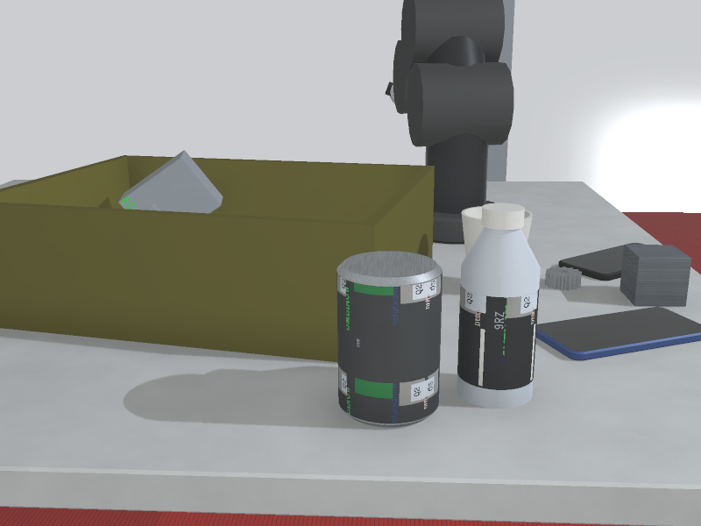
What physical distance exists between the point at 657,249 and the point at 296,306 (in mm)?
393

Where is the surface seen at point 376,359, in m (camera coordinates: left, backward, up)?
(-0.018, -0.522, -0.066)

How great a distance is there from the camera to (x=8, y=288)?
71.6cm

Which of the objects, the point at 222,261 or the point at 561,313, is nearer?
the point at 222,261

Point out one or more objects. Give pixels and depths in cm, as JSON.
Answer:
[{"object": "cube", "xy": [654, 275], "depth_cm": 76.5}, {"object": "can", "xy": [389, 337], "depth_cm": 51.5}]

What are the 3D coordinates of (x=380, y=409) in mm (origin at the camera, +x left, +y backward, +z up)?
(-21, -531, -101)

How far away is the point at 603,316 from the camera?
72.4 centimetres

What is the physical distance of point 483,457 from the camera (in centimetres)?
50.0

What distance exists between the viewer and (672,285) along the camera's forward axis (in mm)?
767

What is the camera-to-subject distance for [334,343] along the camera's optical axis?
644 mm

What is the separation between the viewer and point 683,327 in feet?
2.284

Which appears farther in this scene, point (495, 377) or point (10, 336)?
point (10, 336)

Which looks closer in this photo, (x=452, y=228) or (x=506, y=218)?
(x=506, y=218)

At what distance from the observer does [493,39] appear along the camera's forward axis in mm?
1012

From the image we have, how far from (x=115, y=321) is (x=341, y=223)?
0.775 ft

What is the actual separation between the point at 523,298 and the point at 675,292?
11.93 inches

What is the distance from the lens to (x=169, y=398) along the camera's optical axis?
1.920 ft

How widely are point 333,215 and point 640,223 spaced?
4257mm
